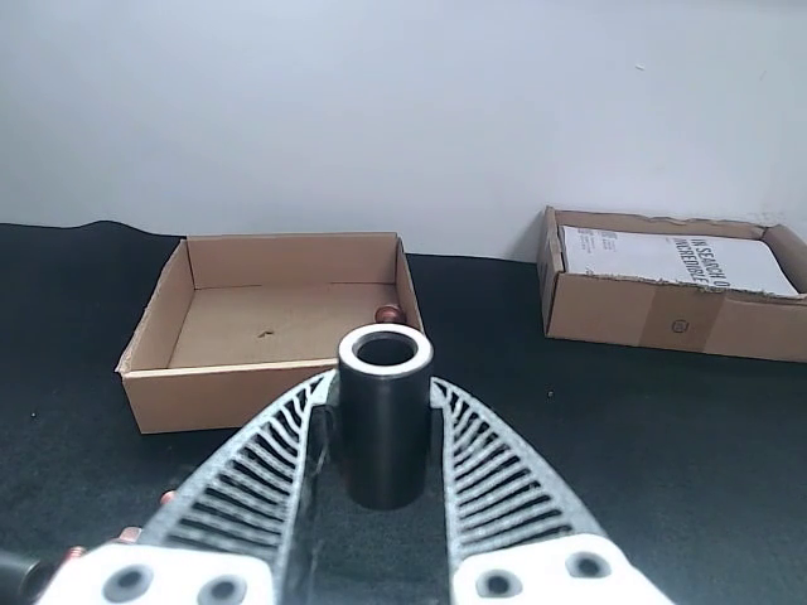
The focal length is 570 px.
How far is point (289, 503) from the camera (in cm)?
9.3
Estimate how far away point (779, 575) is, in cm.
24.0
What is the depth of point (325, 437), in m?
0.12
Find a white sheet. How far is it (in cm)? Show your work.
Pixel: (681, 260)
Edge pixels: (563, 246), (781, 270)
Span in pixels = sqrt((781 - 563)**2 + (270 - 246)**2) = 219 px
True span ~ 15.1 cm
Distance from the camera = focal length * true span / span in pixels = 570 * 15.1 / 219 = 39.3 cm
